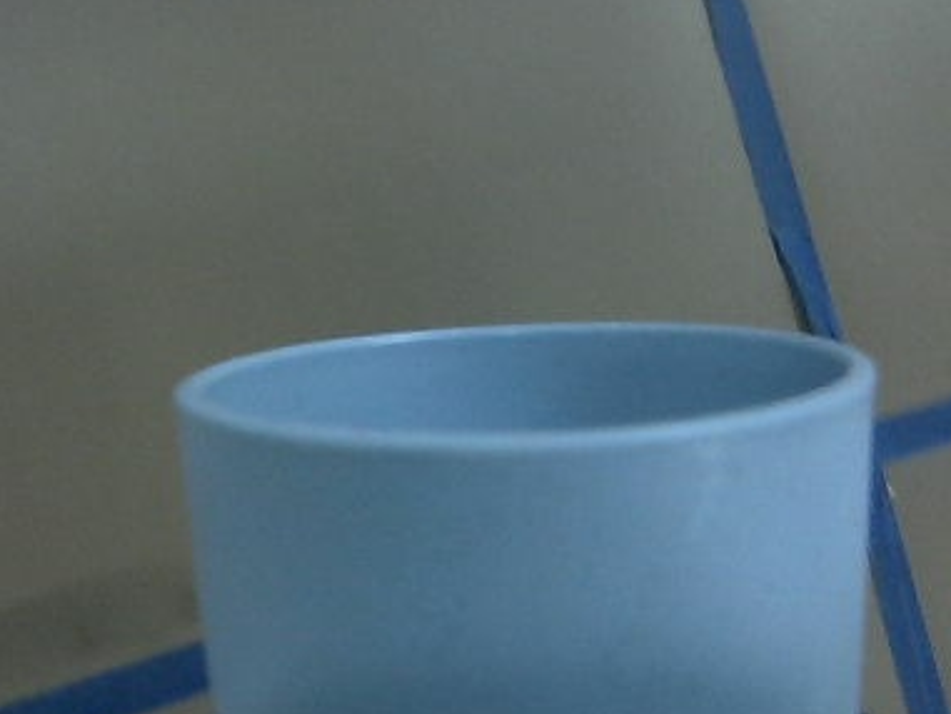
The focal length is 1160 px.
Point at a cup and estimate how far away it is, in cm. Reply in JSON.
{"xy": [530, 600], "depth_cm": 11.2}
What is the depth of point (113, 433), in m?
0.228
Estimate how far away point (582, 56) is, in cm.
25.7
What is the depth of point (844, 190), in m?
0.270
